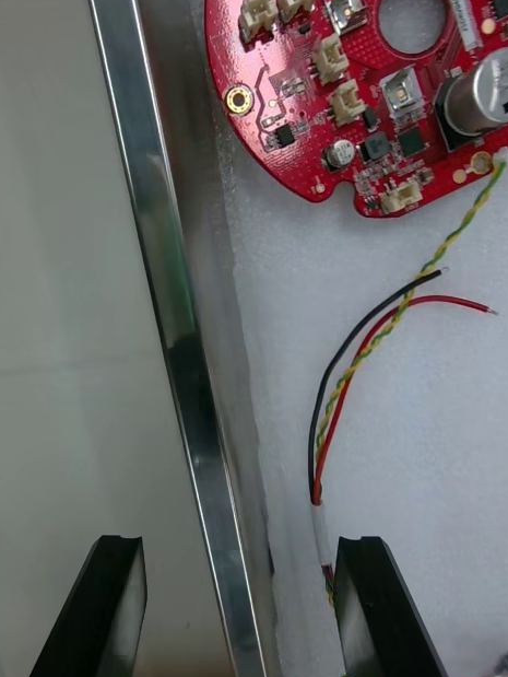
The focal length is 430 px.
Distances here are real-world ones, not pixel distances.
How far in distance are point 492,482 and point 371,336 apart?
70 millimetres

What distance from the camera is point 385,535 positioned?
16.0 cm

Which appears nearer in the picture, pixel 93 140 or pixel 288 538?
pixel 93 140

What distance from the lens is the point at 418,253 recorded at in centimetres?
13.3

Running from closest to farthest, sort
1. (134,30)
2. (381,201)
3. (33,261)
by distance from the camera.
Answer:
(134,30), (381,201), (33,261)

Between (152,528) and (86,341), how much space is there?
0.080 metres

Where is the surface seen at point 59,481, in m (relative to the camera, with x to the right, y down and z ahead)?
(-0.077, 0.056, 0.167)

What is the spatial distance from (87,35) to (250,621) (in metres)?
0.190

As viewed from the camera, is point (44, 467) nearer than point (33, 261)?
No

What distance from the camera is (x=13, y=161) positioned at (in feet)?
0.437

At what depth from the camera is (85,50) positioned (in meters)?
0.125

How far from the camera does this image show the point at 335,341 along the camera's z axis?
0.463 ft

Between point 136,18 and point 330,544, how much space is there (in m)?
0.173

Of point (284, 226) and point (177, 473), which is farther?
point (177, 473)

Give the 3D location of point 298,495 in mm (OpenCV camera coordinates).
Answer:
(16, 57, 156)

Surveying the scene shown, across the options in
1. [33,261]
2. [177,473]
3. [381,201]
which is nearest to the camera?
[381,201]

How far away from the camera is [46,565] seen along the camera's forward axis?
17.9 centimetres

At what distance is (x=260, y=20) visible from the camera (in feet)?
0.348

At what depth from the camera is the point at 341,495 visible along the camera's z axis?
0.156 metres

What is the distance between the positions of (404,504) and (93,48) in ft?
0.591

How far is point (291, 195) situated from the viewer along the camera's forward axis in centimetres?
13.0

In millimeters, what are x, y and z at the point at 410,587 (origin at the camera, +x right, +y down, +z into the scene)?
(60, 95, 165)

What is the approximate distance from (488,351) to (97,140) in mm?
141
